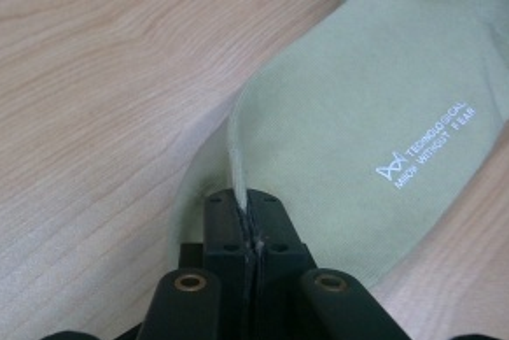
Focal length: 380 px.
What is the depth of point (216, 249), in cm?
7.9
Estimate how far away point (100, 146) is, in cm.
15.0
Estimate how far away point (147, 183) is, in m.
0.146
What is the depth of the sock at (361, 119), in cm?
14.2
